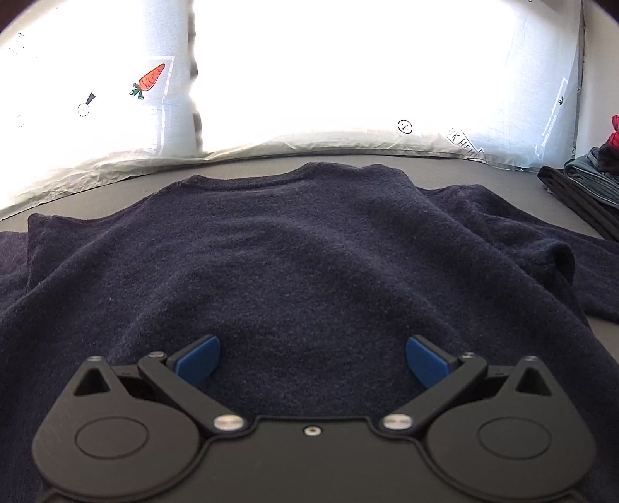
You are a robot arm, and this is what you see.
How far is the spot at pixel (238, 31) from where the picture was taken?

Approx. 11.9 inches.

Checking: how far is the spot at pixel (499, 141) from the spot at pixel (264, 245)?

Approx. 21.9 inches.

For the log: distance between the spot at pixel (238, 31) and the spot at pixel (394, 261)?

Approx. 15.6 inches.

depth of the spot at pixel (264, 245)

Approx. 8.2 inches.

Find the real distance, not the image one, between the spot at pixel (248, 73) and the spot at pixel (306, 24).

Approx. 4.6 inches.

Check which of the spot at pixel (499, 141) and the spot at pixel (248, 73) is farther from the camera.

The spot at pixel (499, 141).

